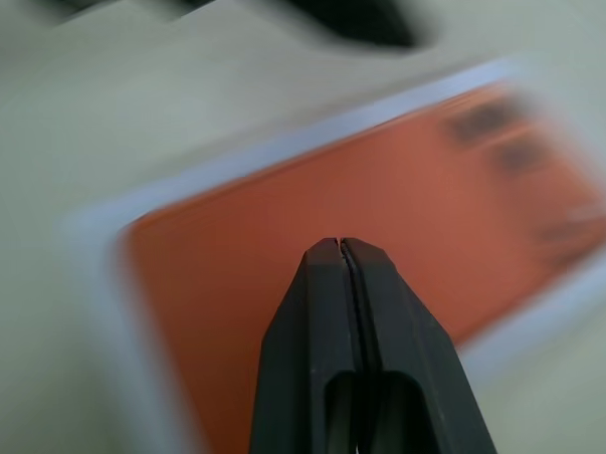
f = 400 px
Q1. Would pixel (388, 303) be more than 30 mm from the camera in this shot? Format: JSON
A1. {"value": true}

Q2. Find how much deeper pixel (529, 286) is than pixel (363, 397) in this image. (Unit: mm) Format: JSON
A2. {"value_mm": 74}

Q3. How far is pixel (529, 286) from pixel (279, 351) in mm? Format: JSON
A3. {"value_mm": 110}

